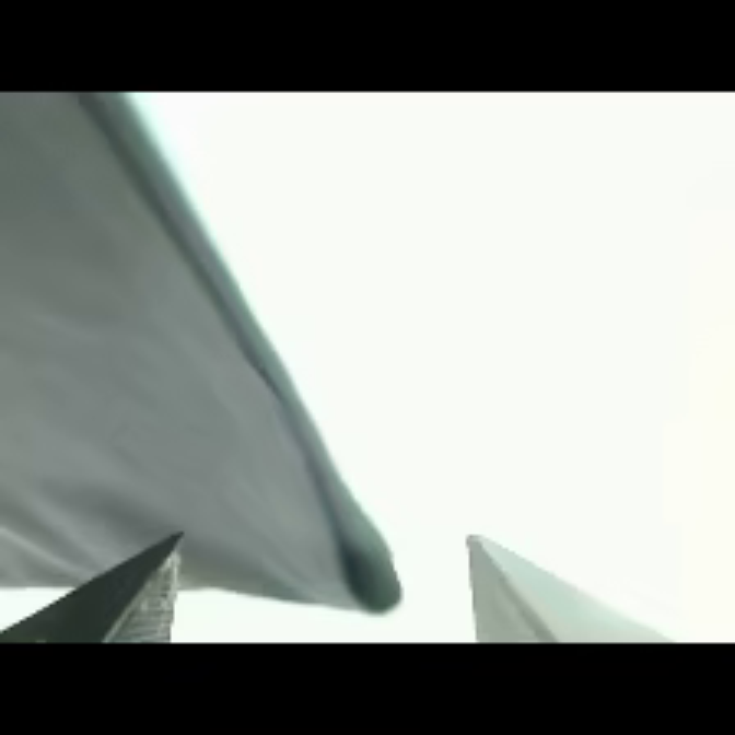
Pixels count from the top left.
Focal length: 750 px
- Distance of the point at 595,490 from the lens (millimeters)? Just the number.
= 193
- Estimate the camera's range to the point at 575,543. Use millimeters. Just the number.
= 209
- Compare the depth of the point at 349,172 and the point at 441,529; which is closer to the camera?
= point at 349,172
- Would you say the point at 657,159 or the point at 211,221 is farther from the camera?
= point at 211,221
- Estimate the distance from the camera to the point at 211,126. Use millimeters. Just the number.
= 167
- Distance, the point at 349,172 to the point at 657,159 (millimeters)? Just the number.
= 60
